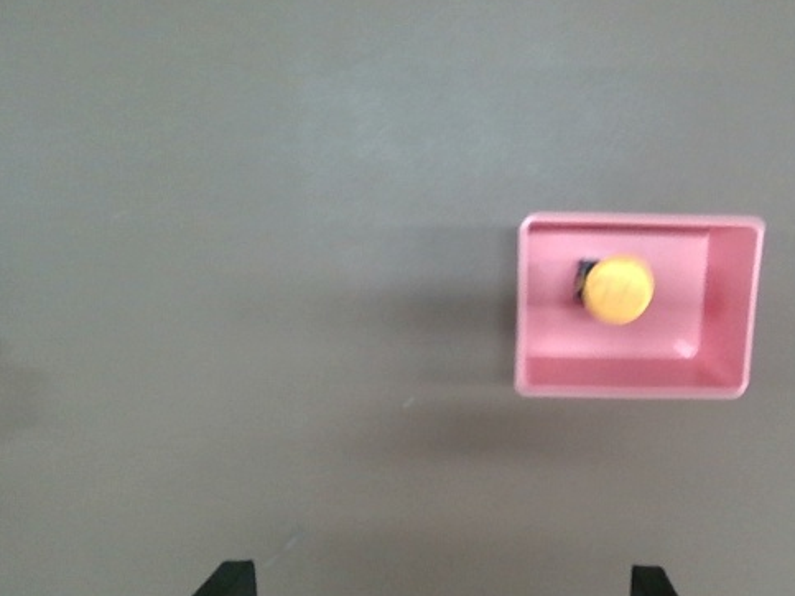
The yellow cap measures 4.1 cm across.
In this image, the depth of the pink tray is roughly 46.1 cm.
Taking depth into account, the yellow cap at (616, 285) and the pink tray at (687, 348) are 12.2 cm apart.
